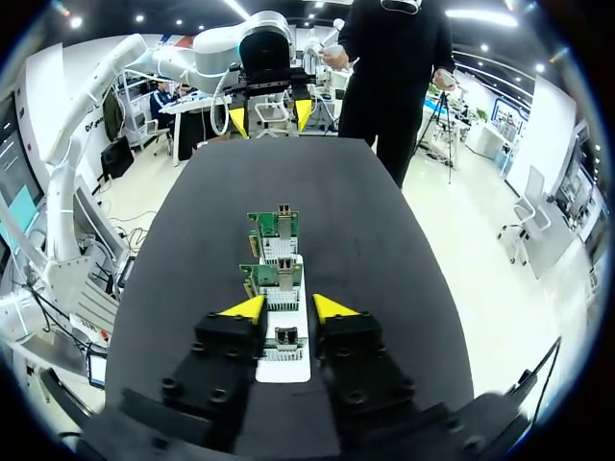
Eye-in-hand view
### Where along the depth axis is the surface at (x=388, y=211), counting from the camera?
0.46 m

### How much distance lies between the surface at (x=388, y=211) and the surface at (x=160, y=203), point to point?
2.02 m

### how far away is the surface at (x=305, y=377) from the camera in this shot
0.23 m

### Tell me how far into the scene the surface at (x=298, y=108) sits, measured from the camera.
0.22 m

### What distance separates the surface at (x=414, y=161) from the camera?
2.24 m

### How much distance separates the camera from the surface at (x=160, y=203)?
1.70 m

